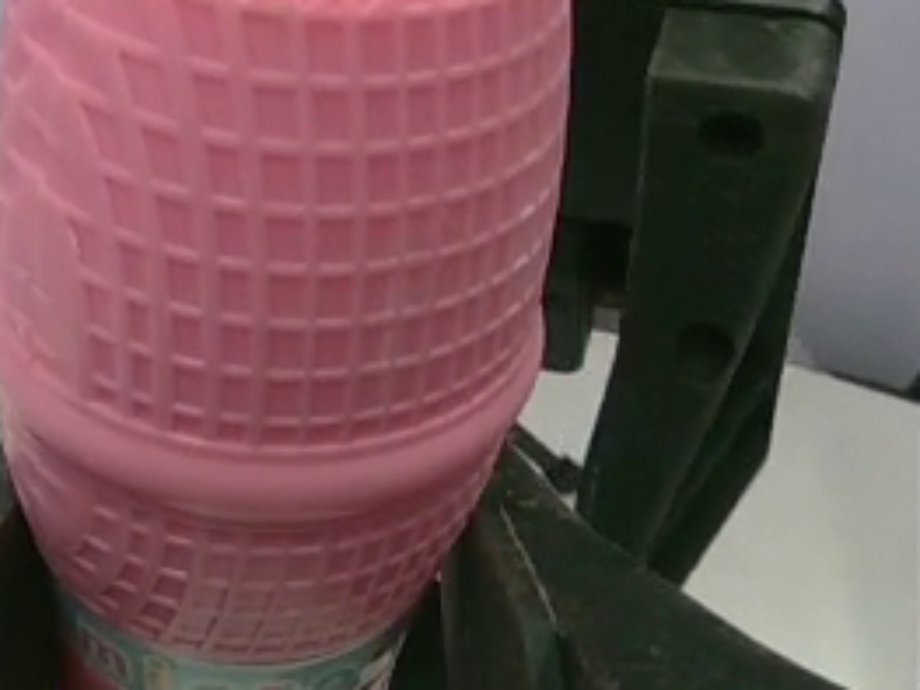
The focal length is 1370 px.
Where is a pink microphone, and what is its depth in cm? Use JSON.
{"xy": [285, 78], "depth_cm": 8.1}
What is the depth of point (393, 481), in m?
0.10
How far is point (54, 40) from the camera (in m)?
0.09
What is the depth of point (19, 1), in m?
0.09
